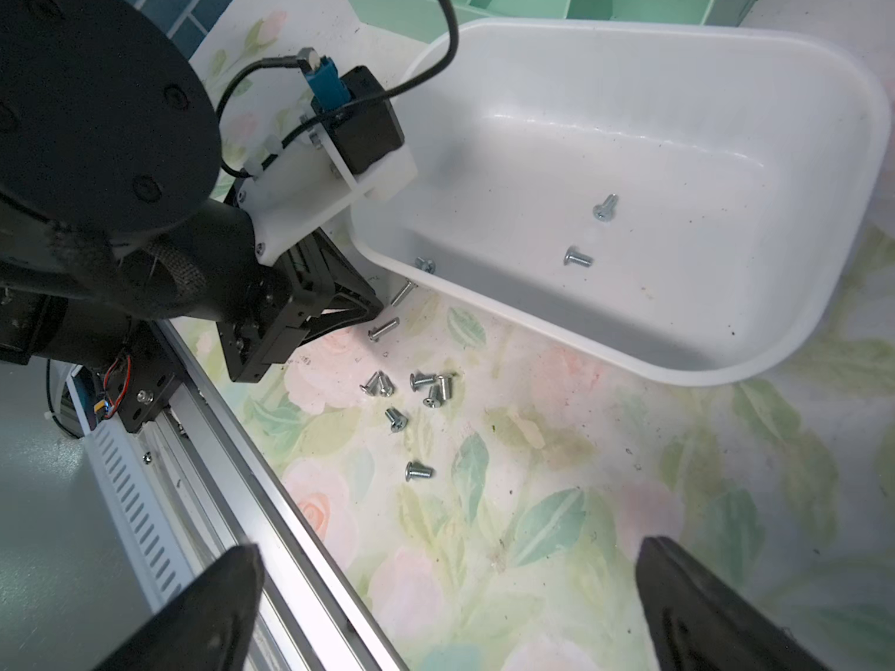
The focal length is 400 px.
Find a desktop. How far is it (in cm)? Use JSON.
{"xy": [541, 515], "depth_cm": 22.7}
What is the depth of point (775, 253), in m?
0.21
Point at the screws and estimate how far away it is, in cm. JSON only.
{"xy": [431, 393], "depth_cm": 26.7}
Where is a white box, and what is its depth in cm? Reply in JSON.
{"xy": [723, 166], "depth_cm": 23.8}
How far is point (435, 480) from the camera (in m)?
0.26
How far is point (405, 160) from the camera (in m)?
0.20
